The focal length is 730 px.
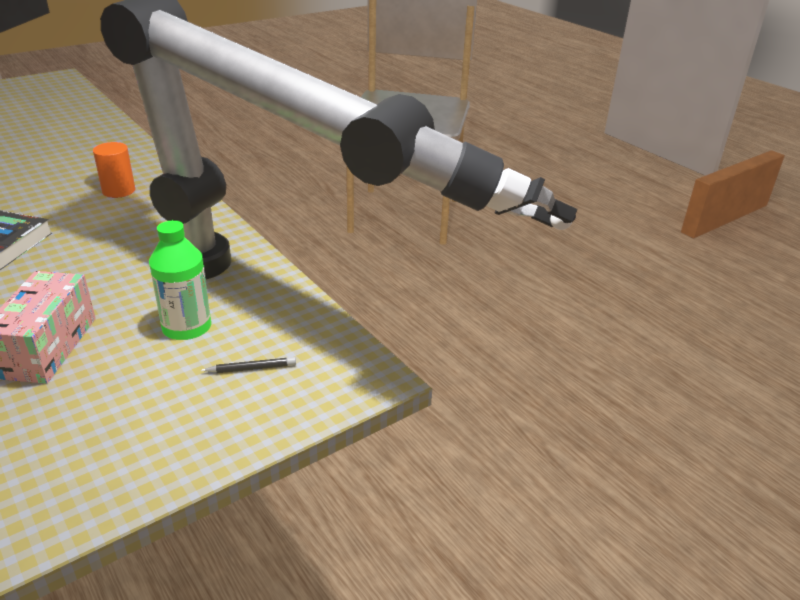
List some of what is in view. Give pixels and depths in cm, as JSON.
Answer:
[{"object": "bottle", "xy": [179, 284], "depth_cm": 87.0}, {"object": "pen", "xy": [252, 365], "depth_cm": 86.7}]

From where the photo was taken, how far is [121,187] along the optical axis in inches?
48.05

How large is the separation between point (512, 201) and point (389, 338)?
5.515ft

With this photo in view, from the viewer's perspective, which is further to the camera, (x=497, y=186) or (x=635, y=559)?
(x=635, y=559)

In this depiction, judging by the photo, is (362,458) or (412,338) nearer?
(362,458)

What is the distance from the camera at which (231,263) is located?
42.09 inches

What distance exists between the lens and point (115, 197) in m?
1.226

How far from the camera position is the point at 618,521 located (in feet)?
5.915

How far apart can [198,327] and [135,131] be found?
723 millimetres

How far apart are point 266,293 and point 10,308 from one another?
31.4cm

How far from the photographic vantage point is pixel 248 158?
3.514 m

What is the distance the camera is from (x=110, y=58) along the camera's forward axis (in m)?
4.734

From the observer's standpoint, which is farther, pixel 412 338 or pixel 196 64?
pixel 412 338

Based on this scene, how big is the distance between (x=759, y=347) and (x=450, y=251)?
114.3 cm

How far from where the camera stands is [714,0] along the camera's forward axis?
10.515ft

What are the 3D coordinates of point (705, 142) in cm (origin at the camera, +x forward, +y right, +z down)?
(345.8, 145.5, -75.0)

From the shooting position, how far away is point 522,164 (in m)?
3.559

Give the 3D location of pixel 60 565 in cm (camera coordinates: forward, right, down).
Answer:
(64.8, -30.3, 23.7)
